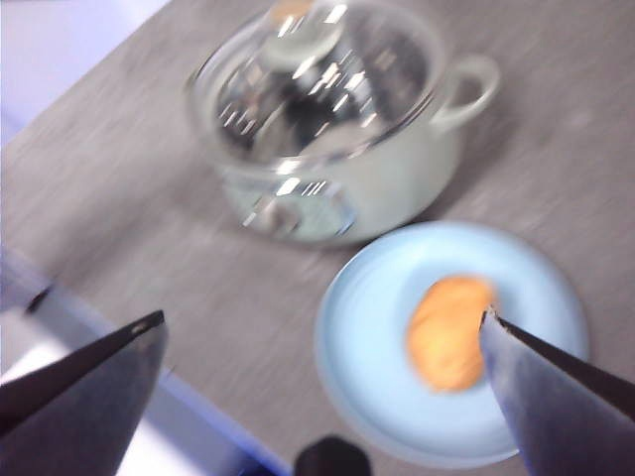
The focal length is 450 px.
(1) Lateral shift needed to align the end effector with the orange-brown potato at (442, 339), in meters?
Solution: right: 0.083 m
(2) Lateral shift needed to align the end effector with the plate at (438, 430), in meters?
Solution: right: 0.084 m
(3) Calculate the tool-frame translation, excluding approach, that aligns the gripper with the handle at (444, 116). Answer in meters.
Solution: right: 0.094 m / up: 0.033 m
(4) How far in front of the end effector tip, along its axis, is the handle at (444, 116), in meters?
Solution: 0.248 m
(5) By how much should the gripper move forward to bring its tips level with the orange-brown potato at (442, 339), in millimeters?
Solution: 153 mm
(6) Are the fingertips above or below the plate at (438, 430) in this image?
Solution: above
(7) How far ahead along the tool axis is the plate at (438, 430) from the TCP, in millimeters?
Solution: 144 mm
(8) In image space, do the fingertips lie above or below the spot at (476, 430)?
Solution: above
